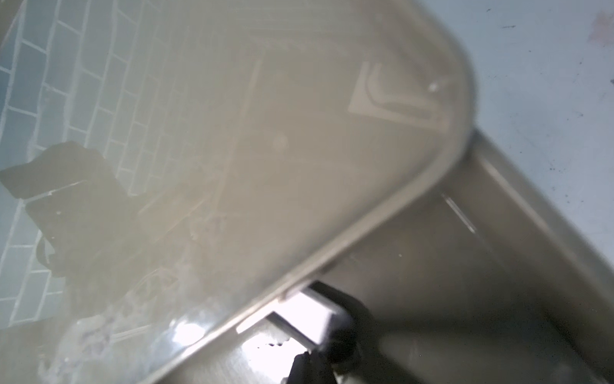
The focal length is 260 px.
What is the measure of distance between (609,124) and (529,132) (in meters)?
0.046

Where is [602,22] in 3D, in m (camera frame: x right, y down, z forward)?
(0.221, -0.117, 0.207)

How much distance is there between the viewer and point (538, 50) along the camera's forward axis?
22.1 centimetres

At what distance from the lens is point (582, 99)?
204 millimetres

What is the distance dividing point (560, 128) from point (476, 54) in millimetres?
88

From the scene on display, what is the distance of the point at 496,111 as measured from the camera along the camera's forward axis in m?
0.226

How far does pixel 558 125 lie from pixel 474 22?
10.8 cm

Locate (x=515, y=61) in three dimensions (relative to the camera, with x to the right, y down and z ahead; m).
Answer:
(0.172, -0.100, 0.226)

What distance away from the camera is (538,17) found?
0.225m

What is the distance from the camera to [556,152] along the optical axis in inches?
8.07

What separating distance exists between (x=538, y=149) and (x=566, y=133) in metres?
0.020

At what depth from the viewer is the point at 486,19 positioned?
240 millimetres

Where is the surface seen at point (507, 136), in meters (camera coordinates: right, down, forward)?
(0.165, -0.042, 0.220)

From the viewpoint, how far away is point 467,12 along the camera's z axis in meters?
0.247

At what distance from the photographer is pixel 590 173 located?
0.194 meters

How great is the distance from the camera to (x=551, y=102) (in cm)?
21.1
